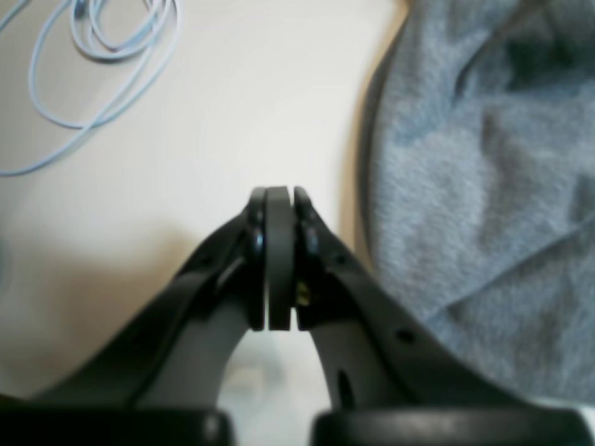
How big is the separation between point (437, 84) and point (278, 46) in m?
0.12

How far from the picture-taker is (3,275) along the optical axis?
283 millimetres

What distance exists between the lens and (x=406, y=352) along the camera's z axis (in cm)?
5.9

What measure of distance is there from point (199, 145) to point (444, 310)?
0.700ft

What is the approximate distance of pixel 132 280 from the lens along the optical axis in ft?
0.84

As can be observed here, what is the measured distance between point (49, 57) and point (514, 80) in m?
0.41

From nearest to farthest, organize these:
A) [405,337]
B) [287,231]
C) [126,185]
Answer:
1. [405,337]
2. [287,231]
3. [126,185]

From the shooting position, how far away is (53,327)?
26.1cm

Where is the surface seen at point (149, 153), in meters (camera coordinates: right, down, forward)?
(-0.125, -0.059, 0.277)

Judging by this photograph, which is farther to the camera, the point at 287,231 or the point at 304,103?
the point at 304,103

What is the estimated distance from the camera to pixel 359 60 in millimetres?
252

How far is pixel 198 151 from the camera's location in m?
0.27

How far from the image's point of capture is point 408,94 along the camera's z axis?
0.23 meters

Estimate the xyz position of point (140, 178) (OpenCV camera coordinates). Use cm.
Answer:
(-13.2, -3.7, 27.4)

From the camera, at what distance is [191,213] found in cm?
26.0

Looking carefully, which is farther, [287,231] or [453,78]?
[453,78]

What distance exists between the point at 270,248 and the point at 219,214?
166mm

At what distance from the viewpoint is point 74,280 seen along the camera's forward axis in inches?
10.47

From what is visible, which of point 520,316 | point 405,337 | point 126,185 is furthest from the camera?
point 126,185

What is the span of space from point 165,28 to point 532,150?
30.1cm

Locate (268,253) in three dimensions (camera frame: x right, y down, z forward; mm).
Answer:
(-9, 9, 99)

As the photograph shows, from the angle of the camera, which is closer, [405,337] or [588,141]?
[405,337]

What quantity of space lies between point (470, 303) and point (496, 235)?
0.146ft
